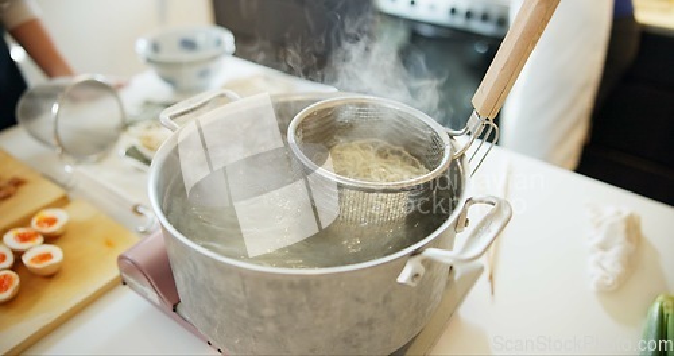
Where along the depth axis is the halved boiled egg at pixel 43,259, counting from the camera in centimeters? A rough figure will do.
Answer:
60 centimetres
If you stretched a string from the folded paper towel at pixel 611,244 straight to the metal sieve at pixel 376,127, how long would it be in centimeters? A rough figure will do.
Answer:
29 centimetres
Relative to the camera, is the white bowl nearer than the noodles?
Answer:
no
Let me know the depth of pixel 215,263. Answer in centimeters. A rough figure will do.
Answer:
41 centimetres
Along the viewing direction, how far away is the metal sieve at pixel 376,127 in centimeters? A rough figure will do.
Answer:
58 centimetres
